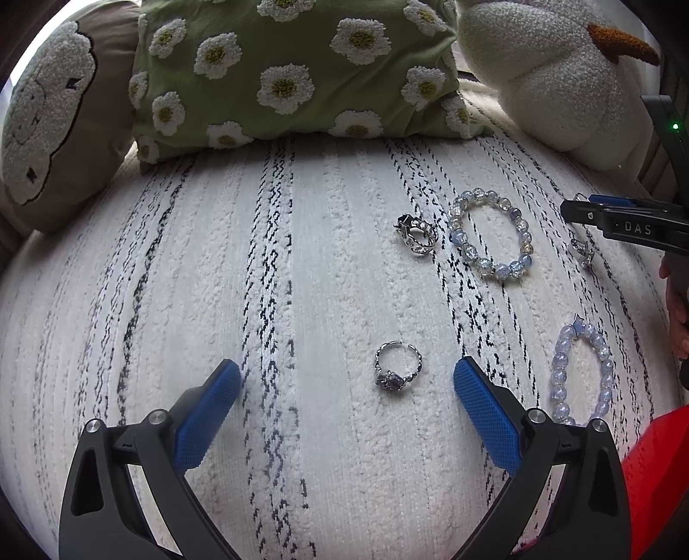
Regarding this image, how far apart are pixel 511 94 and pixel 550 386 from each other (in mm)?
314

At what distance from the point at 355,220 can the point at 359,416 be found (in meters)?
0.11

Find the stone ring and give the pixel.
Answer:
(397, 366)

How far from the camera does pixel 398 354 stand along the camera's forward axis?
12.0 cm

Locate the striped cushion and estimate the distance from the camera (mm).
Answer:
(302, 259), 151 mm

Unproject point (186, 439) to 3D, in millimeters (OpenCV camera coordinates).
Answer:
(-48, 46, 60)

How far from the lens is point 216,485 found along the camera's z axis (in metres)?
0.09

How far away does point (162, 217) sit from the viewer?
0.588ft

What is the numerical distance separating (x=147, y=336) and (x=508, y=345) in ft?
0.68

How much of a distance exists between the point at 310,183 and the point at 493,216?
13.7 centimetres

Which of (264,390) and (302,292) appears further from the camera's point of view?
(302,292)

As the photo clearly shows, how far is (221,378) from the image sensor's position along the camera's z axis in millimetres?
94

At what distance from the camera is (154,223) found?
0.580 ft

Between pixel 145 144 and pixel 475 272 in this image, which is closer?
pixel 475 272

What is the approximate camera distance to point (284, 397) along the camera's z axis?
0.366 feet

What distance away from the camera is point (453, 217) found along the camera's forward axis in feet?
0.51

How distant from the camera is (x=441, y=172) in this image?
0.631ft

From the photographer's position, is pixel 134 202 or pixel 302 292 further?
pixel 134 202

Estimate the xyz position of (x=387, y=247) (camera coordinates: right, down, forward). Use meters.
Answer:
(0.025, -0.022, 0.152)
